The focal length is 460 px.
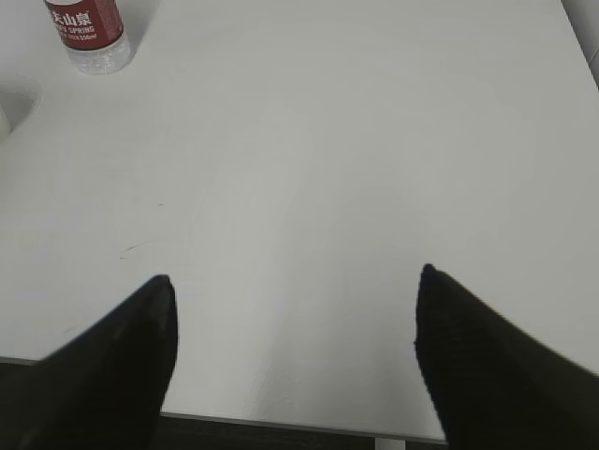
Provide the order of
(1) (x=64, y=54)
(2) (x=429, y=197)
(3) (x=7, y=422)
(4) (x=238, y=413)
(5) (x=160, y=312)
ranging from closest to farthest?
(3) (x=7, y=422) → (5) (x=160, y=312) → (4) (x=238, y=413) → (2) (x=429, y=197) → (1) (x=64, y=54)

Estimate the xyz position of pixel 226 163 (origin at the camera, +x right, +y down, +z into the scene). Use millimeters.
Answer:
(-70, -42, 430)

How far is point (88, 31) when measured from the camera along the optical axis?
17.82 inches

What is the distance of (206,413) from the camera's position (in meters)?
0.306

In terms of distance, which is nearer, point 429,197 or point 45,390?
point 45,390

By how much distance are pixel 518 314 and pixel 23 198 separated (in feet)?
1.375

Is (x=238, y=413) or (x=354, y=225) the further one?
(x=354, y=225)

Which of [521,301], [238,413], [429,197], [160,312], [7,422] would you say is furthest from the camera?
[429,197]

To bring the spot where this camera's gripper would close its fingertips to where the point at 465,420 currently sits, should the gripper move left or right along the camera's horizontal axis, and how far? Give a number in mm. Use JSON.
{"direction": "right", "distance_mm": 34}

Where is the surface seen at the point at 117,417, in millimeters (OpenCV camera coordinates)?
(-33, 38, 84)

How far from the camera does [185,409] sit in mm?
308

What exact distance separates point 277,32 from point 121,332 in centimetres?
51.5

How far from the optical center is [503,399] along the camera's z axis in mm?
77

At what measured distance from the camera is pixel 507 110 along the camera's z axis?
0.478 m

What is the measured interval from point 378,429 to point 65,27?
1.474 feet

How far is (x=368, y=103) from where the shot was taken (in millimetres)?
480

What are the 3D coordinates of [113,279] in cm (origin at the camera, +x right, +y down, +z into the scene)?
(-14.7, 5.6, 36.0)

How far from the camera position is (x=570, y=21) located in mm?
606

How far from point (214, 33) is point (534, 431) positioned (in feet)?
1.809

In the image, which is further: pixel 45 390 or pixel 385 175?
pixel 385 175

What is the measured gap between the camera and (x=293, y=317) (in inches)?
13.58

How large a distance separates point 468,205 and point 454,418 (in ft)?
1.090

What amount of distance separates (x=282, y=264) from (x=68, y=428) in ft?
1.002

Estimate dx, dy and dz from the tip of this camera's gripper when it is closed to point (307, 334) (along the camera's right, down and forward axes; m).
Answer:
(0.005, 0.067, 0.217)

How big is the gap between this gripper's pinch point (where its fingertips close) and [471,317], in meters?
0.045

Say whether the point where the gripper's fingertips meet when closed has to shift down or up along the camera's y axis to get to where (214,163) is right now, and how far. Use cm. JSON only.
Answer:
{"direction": "up", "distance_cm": 6.7}

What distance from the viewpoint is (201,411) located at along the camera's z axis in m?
0.307
